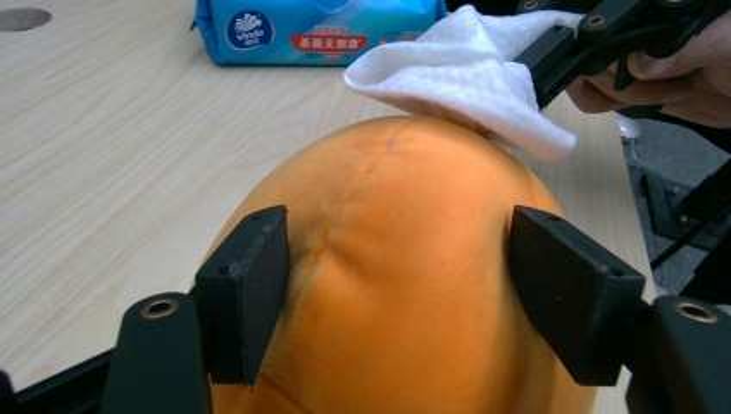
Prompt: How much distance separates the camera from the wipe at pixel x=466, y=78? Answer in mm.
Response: 118

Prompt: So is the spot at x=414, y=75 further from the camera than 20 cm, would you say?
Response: No.

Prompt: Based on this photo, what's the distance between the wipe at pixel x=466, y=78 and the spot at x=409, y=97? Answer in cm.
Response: 2.2

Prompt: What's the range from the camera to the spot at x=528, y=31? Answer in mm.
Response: 130

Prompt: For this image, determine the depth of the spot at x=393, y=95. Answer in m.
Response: 0.109

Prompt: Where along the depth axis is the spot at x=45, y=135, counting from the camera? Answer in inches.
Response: 9.2

